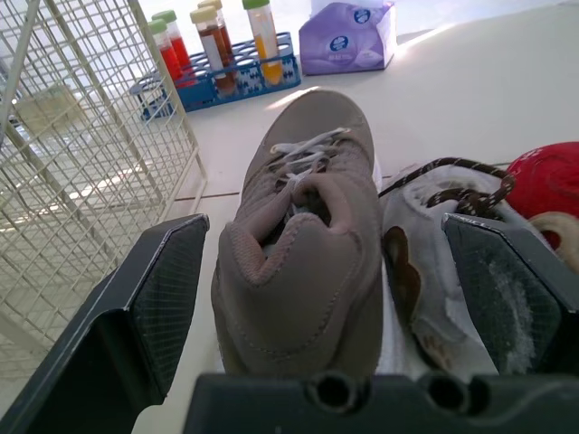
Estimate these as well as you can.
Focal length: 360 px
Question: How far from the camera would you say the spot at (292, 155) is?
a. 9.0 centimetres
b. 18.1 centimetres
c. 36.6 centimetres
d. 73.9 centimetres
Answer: b. 18.1 centimetres

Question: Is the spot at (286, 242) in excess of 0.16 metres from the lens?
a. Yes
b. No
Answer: b. No

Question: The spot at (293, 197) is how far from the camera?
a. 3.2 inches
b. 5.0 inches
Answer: b. 5.0 inches

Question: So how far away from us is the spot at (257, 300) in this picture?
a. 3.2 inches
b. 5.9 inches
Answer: a. 3.2 inches

